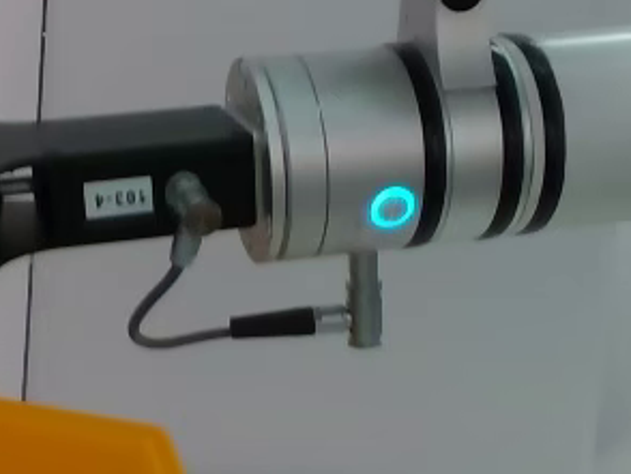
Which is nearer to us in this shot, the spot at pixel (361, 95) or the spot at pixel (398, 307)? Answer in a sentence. The spot at pixel (361, 95) is closest.
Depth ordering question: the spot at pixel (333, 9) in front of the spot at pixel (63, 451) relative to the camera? no
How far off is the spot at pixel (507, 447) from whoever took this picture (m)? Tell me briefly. Roughly 0.850 m from the viewpoint.
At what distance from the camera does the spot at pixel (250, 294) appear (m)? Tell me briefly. 0.886 m or so.
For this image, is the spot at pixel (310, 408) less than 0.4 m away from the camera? no
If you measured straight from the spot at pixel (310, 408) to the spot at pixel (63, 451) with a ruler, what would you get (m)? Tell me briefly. About 0.346 m.
